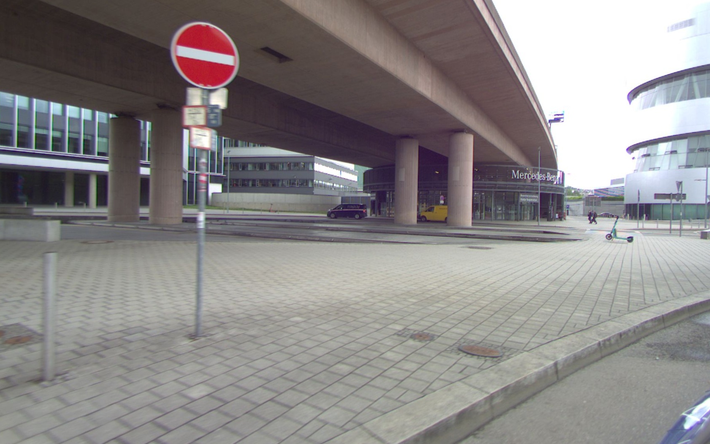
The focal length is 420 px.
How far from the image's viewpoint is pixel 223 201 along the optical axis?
68.6 metres

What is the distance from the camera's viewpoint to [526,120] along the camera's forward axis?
42804mm

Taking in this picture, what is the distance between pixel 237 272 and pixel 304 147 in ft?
132

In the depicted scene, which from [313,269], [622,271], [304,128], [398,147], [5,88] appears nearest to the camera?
[313,269]

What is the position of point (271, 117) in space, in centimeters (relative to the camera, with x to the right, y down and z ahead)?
(-700, -850, 3507)

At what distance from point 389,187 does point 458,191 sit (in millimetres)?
27369

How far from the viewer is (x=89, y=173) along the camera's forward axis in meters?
53.3

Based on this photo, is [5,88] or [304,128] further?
[304,128]

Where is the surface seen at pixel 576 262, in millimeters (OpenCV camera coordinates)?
(5430, 944, 10248)

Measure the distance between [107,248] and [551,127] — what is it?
53470 millimetres

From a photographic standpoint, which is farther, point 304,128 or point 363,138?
point 363,138

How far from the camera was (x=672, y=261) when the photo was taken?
11142mm

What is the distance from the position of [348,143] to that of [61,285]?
136 feet

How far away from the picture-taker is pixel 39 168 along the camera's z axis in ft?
171

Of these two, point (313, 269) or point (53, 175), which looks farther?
point (53, 175)

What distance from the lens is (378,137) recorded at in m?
52.5

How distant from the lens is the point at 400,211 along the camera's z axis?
118 feet

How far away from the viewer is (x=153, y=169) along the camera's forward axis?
26.9m

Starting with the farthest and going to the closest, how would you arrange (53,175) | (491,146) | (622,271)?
(53,175) → (491,146) → (622,271)

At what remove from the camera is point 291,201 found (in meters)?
67.1

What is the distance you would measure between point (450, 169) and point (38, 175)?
5384 centimetres

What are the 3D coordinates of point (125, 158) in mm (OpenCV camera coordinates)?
(-16086, -4329, 29434)

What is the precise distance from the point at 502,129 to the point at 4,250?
44.3 m
